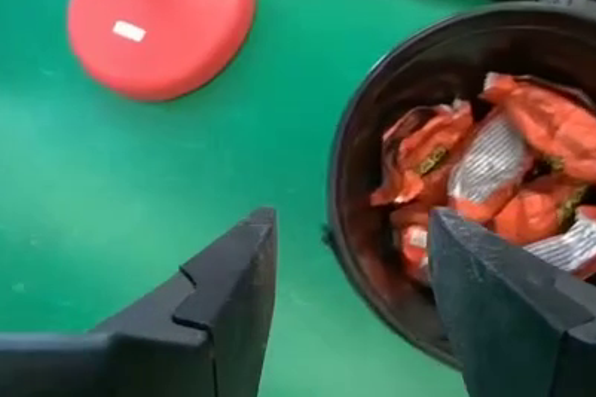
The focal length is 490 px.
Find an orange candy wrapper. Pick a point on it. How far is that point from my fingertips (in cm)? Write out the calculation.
Where the fingertips would meet: pixel (366, 237), depth ≈ 10.9 cm
Orange candy wrapper: pixel (583, 147), depth ≈ 22.5 cm
Ahead = object depth - fingertip depth = 22.5 - 10.9 = 11.6 cm
Right of the fingertips ≈ 11.3 cm
Down from the fingertips ≈ -2.2 cm
Straight-line distance = √(ahead² + right² + down²) = √(11.6² + 11.3² + (-2.2)²) = 16.3 cm
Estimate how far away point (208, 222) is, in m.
0.327
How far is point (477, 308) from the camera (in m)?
0.081
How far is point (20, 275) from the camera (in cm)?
35.0
